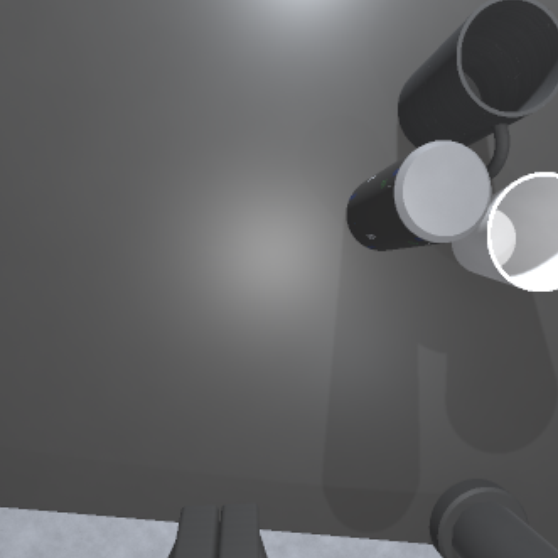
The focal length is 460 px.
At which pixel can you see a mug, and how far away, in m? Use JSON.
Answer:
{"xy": [496, 69], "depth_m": 0.399}

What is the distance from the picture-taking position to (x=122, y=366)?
0.396 m

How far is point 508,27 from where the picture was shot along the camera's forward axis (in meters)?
0.358

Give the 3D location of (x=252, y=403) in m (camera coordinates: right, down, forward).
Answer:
(-0.025, 0.116, 0.411)

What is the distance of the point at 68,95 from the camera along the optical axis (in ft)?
1.273

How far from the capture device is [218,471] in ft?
1.336

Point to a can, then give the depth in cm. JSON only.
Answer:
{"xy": [422, 199], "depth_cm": 30.1}

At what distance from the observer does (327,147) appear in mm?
417

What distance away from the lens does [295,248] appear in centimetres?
41.4

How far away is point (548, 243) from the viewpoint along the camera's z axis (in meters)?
0.402

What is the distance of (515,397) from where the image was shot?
17.45 inches

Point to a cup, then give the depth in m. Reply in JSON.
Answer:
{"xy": [533, 235], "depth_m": 0.418}

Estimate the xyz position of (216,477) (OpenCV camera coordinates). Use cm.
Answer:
(-5.7, 18.4, 40.7)
